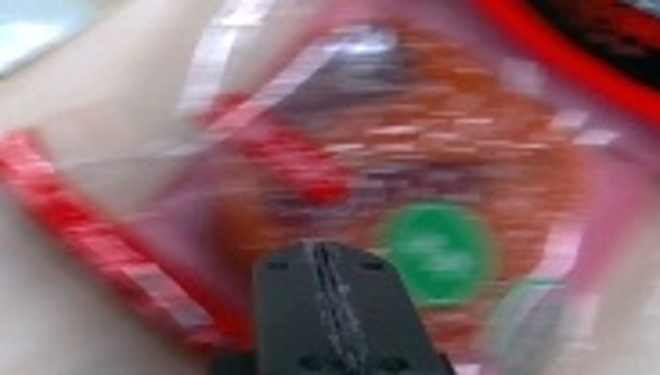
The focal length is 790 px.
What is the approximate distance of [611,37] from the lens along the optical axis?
0.526 feet

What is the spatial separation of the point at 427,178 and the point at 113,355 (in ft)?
0.209

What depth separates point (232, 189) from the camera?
146 millimetres

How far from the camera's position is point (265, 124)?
152 mm

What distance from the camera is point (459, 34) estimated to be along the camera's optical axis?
6.30 inches

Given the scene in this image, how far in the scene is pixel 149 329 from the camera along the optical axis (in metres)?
0.139

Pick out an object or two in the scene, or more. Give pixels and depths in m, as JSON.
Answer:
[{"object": "packet", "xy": [495, 99], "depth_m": 0.155}]

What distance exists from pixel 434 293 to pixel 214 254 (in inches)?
1.57

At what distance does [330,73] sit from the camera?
0.156 metres

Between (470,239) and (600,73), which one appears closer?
(470,239)

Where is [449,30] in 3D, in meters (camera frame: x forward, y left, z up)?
(0.160, -0.023, 0.030)

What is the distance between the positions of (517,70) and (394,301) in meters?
0.081

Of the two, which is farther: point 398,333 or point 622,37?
point 622,37

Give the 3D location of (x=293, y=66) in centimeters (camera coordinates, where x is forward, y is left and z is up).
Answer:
(15.8, 0.8, 2.4)

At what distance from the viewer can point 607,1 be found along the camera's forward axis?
16.2 cm

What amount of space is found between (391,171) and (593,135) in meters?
0.044

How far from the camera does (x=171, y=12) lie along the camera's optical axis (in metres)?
0.167

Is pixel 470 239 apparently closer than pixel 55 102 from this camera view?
Yes
